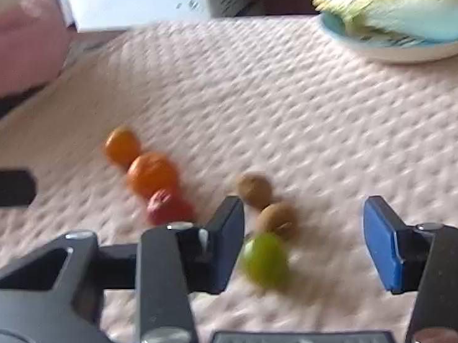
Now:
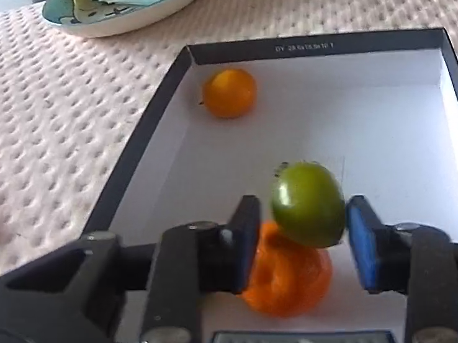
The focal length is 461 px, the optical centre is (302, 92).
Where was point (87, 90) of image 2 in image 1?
[395, 111]
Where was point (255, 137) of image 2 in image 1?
out of view
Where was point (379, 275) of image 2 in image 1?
on the gripper
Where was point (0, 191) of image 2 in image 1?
[322, 197]
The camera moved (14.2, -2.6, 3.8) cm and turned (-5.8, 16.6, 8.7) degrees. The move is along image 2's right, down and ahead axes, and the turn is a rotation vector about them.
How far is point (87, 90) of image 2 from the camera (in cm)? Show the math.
Same point in image 1: (395, 111)
Lens distortion: too large to triangulate
Estimated depth ≈ 35.2 cm
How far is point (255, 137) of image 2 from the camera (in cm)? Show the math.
Same point in image 1: out of view, so can't triangulate
Estimated depth ≈ 27.5 cm
